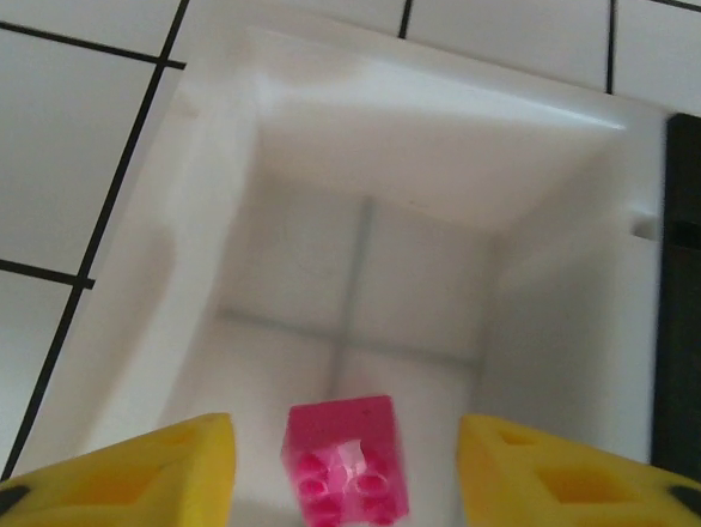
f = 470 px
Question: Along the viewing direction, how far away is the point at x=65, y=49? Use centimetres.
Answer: It's about 19.7 centimetres away.

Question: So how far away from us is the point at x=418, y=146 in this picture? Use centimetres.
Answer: Depth: 14.2 centimetres.

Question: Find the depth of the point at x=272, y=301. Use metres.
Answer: It's roughly 0.176 metres from the lens.

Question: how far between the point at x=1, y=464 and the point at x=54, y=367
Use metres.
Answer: Somewhere around 0.034 metres.

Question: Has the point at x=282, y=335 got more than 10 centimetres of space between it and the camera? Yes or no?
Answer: Yes

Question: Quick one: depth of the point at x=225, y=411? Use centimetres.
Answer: 16.3 centimetres.

